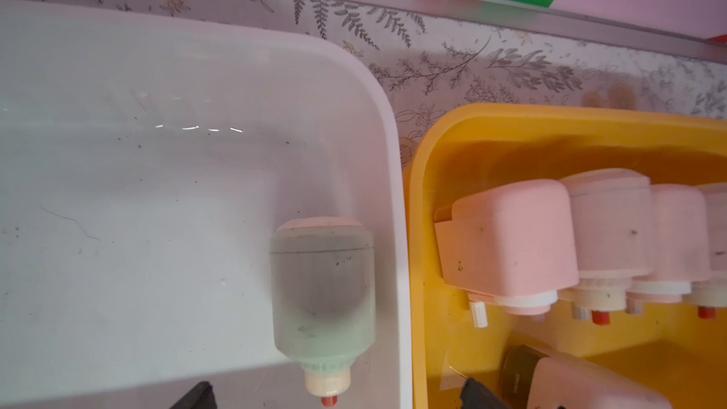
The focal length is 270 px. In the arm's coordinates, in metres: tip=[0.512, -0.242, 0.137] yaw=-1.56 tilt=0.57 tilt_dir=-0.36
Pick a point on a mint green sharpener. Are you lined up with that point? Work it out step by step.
Mint green sharpener: at (323, 298)
Going straight down, the gripper lands at: (329, 361)
Gap right in the image: about -0.004 m
Gap up in the image: about 0.027 m
Image right, in the arm's axes = (cos(yaw), sin(yaw)) = (cos(-1.56), sin(-1.56)) = (0.011, -1.000)
Image up, in the arm's axes = (-sin(yaw), cos(yaw)) = (1.000, 0.011)
Move = gap right * image right + gap up * image up = -0.004 * (0.011, -1.000) + 0.027 * (1.000, 0.011) = (0.027, 0.004) m
New position = tip + move = (0.512, -0.242) + (0.027, 0.004) = (0.539, -0.238) m
Distance to move = sqrt(0.027^2 + 0.004^2) = 0.027 m
Lined up (within 0.02 m)? 0.027 >= 0.02, so no
